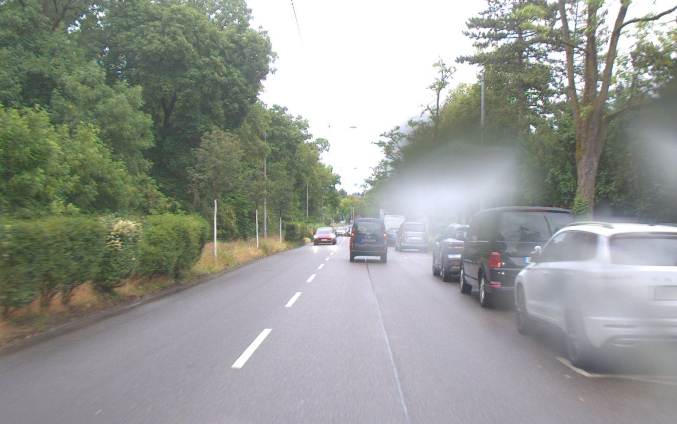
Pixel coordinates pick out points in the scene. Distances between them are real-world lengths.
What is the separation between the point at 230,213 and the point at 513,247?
48081 mm

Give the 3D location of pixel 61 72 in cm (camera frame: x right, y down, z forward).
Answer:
(-1310, -626, 3478)

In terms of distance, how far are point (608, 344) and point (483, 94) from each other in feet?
134

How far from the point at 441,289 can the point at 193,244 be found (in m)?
7.15

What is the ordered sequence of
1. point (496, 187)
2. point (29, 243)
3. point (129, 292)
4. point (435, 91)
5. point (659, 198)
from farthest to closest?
point (435, 91), point (496, 187), point (659, 198), point (129, 292), point (29, 243)

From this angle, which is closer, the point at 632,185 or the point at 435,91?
the point at 632,185

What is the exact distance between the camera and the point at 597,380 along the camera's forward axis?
23.6 ft

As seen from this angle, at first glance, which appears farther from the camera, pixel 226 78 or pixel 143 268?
pixel 226 78

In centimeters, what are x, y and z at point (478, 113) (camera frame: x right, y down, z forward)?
(966, -647, 4907)

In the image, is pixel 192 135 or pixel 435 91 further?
pixel 435 91

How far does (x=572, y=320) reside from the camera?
331 inches

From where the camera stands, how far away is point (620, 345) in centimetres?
739

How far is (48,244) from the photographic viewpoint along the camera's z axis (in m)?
11.2

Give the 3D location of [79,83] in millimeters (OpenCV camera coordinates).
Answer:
(-13739, -6516, 38909)

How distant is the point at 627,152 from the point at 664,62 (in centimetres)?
372

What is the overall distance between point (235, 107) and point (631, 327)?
3927 cm

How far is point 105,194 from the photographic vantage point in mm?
30313

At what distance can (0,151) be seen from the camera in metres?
25.6

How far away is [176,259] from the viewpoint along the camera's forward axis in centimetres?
1820

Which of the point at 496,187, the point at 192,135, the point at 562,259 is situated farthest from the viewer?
the point at 496,187

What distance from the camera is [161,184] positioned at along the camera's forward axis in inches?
1769

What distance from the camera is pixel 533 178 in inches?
1116

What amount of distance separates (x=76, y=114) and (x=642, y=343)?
3030cm
